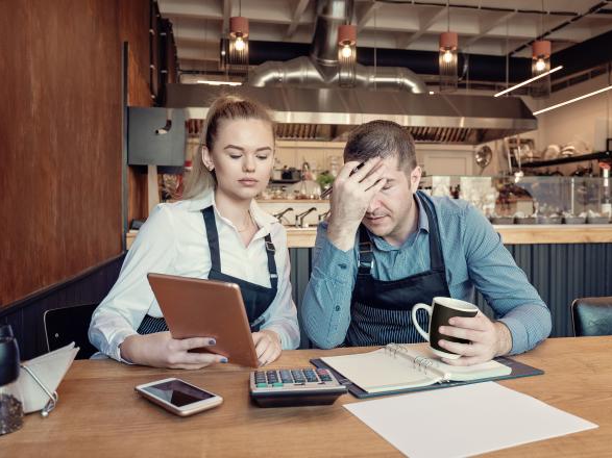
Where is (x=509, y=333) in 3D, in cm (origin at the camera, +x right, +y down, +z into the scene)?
(46, 24, 121)

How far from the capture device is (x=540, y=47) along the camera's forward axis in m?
4.98

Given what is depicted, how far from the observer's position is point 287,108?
587cm

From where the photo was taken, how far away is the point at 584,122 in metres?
8.82

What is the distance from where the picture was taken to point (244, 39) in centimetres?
476

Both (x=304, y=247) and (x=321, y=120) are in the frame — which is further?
(x=321, y=120)

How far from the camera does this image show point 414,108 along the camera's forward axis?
20.2 ft

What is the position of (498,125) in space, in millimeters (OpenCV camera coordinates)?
(2216, -1191, 6167)

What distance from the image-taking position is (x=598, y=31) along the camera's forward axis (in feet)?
24.7

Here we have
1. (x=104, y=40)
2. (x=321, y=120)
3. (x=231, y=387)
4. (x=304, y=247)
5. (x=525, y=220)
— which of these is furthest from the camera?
(x=321, y=120)

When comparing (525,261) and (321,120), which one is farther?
(321,120)

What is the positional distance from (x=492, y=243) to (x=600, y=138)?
25.9ft

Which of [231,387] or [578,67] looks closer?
[231,387]

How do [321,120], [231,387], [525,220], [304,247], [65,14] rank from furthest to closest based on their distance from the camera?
[321,120]
[525,220]
[304,247]
[65,14]
[231,387]

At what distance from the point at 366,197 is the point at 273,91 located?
5.03 metres

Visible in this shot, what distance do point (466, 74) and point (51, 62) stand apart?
6830mm

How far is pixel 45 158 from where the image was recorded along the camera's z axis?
5.64ft

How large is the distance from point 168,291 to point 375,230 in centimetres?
73

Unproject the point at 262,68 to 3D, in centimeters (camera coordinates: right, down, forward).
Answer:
(-53, -197, 662)

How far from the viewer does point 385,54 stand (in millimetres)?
7493

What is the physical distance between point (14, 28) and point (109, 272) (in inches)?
63.5

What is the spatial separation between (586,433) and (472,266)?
2.74 feet

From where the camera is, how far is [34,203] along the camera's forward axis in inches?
63.6
